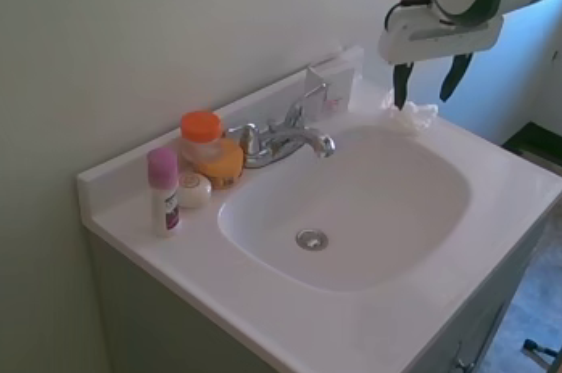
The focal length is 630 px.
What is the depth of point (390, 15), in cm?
88.9
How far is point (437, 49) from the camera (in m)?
0.955
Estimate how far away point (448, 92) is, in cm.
105.1
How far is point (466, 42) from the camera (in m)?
0.971
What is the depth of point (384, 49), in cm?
92.8
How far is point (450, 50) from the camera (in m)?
0.969
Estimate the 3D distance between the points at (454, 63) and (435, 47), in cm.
7.5
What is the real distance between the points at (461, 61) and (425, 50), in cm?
9.0
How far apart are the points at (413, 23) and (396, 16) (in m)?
0.025
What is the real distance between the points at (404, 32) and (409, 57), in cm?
4.7
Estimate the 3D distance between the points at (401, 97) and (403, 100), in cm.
0.9
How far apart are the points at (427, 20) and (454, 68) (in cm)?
13.3
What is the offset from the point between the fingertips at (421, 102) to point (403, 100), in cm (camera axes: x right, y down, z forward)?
-3.4, 0.6, -3.8
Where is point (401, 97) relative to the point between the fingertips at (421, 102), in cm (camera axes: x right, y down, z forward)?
-3.7, 0.2, -4.5
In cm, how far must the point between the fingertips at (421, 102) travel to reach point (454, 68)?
7.8
